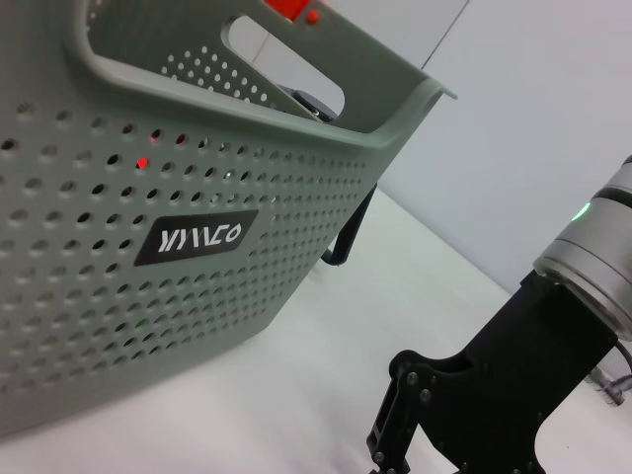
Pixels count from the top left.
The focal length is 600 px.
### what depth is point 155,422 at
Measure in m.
Approximately 0.285 metres.

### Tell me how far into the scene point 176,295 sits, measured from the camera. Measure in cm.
Approximately 24.5 centimetres.

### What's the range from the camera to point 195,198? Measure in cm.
Approximately 21.2 centimetres.

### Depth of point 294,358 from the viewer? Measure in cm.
Approximately 39.9 centimetres.

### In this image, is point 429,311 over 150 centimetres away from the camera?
Nope.

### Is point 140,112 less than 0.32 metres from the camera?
Yep.

